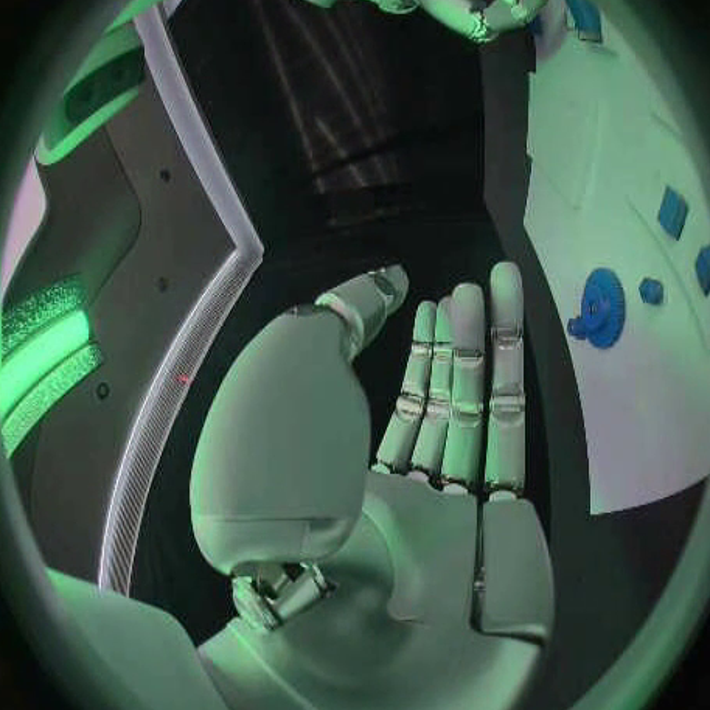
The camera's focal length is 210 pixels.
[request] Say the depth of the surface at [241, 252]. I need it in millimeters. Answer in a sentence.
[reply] From where the picture was taken, the surface at [241, 252] is about 1448 millimeters away.
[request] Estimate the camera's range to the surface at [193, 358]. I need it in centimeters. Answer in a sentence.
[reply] In camera coordinates, the surface at [193, 358] has a depth of 115.5 centimeters.
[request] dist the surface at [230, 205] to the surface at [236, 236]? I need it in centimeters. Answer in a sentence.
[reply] The distance from the surface at [230, 205] to the surface at [236, 236] is 23.8 centimeters.
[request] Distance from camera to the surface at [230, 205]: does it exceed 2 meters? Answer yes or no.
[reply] No
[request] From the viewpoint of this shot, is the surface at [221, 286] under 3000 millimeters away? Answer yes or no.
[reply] Yes
